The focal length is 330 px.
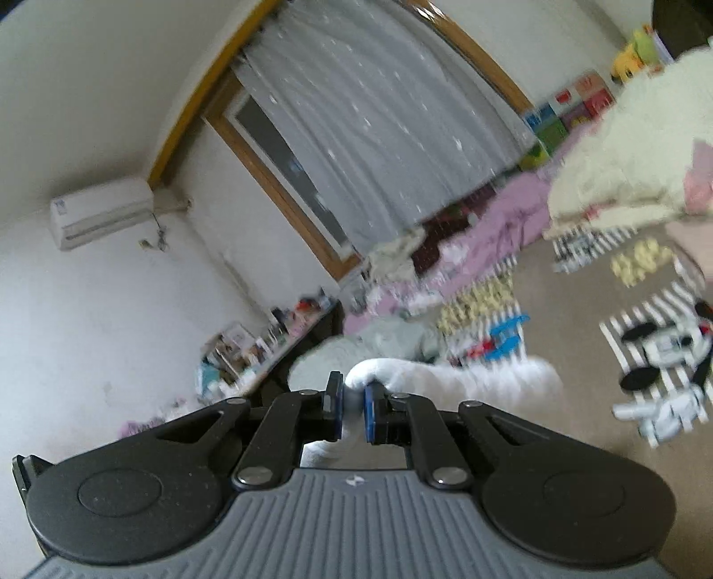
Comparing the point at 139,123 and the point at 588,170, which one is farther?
the point at 139,123

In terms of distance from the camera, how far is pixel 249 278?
2.47 meters

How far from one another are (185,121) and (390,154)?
1.52m

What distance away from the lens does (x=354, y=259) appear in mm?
2055

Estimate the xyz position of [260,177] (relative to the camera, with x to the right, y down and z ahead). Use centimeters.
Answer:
(-62.0, -83.1, 204.7)

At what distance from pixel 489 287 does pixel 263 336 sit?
1551mm

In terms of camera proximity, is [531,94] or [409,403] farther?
[531,94]

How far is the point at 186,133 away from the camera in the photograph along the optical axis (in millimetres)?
2108

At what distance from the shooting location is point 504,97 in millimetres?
1274

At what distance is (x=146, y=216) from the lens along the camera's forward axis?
214.8 cm

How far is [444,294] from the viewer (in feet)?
4.25

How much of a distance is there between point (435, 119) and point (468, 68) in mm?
327

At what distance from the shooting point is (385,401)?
102 millimetres

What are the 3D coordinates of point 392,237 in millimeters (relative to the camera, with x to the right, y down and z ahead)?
(209, -342, 1734)

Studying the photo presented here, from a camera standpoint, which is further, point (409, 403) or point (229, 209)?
point (229, 209)

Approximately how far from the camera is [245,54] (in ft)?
5.26

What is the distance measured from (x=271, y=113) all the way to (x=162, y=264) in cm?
129.6

